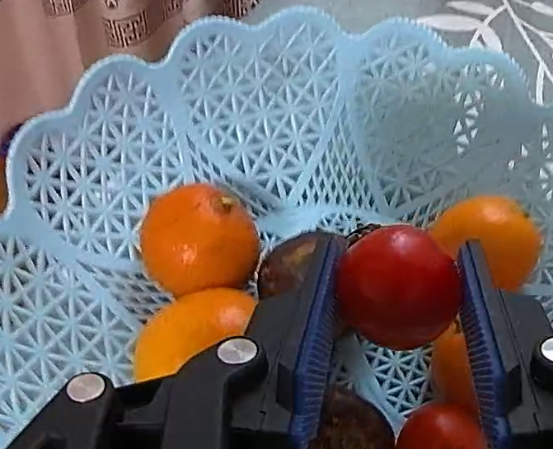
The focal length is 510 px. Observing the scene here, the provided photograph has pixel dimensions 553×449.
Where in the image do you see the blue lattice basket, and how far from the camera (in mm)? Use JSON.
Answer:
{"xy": [269, 118], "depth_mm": 199}

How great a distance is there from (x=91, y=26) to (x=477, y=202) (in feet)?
3.02

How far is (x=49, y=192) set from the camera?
0.15 metres

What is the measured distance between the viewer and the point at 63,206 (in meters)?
0.16

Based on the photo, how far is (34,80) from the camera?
1.07 m

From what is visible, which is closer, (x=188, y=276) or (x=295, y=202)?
(x=188, y=276)

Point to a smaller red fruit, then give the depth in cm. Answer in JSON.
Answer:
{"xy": [442, 443], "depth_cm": 11.9}

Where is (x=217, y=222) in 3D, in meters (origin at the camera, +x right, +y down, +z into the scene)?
(-0.018, 0.000, 0.157)

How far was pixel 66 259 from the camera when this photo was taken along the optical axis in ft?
0.50

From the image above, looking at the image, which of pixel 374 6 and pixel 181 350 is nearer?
pixel 181 350

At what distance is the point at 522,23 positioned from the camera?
0.27m

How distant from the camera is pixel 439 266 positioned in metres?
0.11

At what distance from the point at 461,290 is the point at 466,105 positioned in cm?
10.3

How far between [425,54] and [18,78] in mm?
1146

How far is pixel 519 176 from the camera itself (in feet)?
0.58

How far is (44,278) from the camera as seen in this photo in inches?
5.64

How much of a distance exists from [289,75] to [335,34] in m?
0.03

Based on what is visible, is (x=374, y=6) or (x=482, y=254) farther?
(x=374, y=6)

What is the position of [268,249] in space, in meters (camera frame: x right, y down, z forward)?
(-0.003, 0.009, 0.188)
